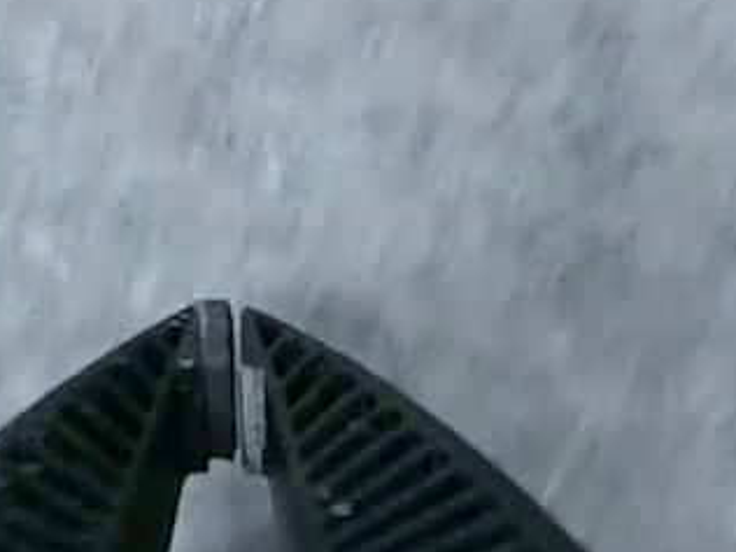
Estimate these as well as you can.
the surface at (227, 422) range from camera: 0.121m
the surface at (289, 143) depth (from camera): 0.161m
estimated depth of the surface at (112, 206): 0.152m
